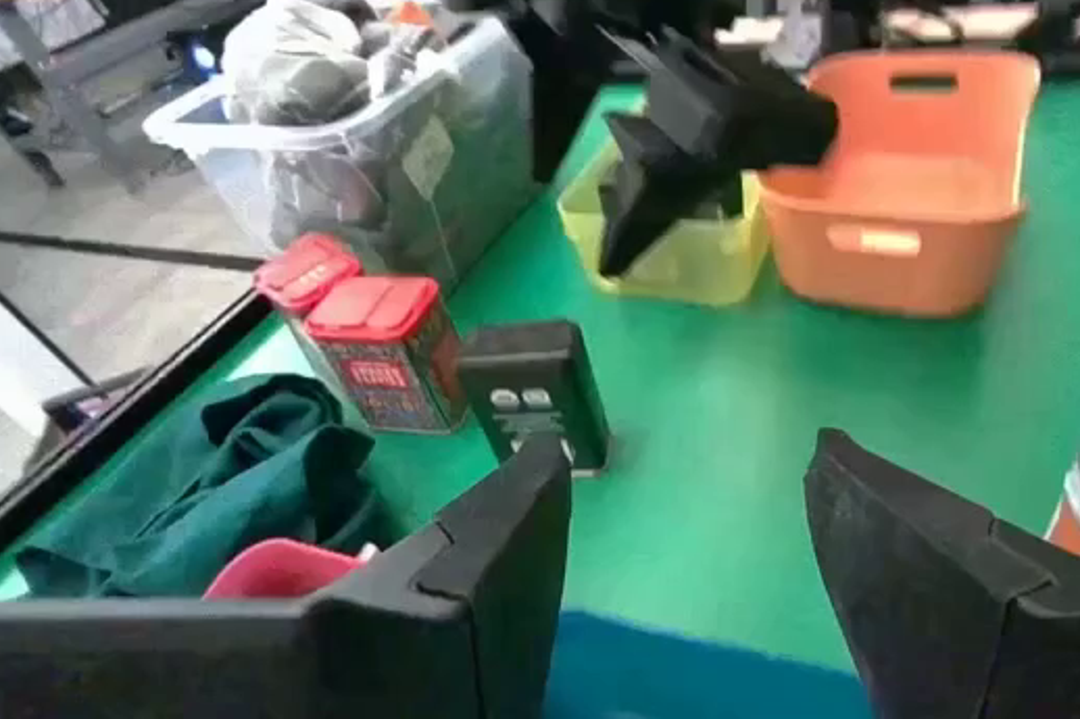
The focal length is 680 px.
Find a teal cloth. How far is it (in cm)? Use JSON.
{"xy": [249, 488], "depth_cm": 29.2}
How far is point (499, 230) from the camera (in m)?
0.552
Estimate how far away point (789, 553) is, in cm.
31.2
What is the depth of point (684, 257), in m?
0.425
